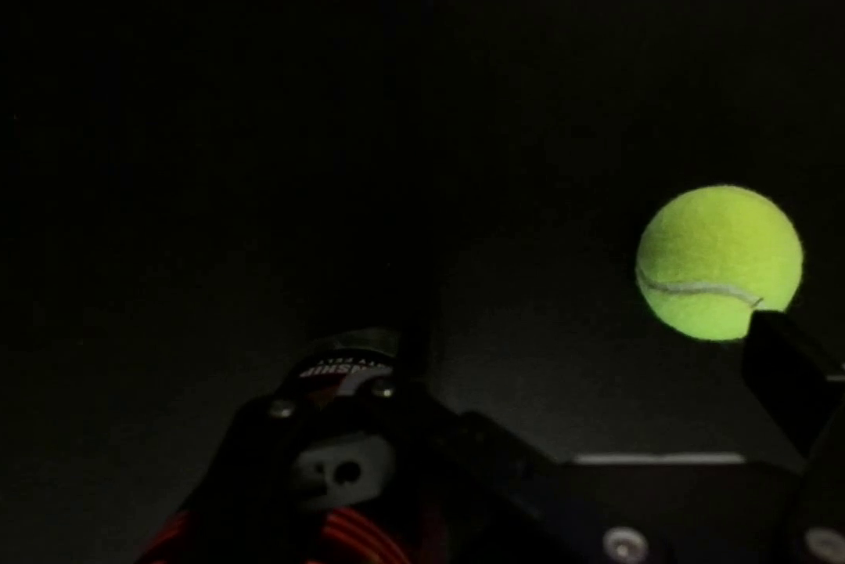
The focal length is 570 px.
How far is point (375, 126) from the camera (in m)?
0.273
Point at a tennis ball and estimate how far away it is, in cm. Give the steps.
Location: (721, 251)
Opposite edges: (648, 305), (787, 218)
Span in pixels = sqrt((787 - 648)**2 + (305 - 218)**2) = 164 px
Physical span ~ 6.6 cm
Distance from the camera = focal length * physical span / span in pixels = 570 * 6.6 / 164 = 22.9 cm
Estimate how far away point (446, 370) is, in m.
0.293
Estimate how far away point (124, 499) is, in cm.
29.4
